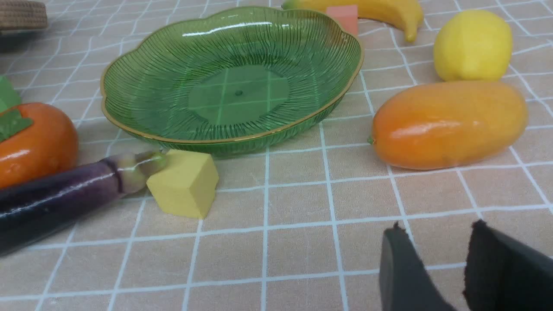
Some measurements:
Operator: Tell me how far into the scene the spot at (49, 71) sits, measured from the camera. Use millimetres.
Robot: 487 millimetres
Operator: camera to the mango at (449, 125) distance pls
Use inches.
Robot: 10.1 inches
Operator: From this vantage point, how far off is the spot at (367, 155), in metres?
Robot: 0.309 metres
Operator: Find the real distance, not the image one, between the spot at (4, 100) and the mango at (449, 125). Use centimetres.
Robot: 42.4 centimetres
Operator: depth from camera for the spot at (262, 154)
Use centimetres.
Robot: 32.7 centimetres
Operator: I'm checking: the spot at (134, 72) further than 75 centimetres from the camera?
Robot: nope
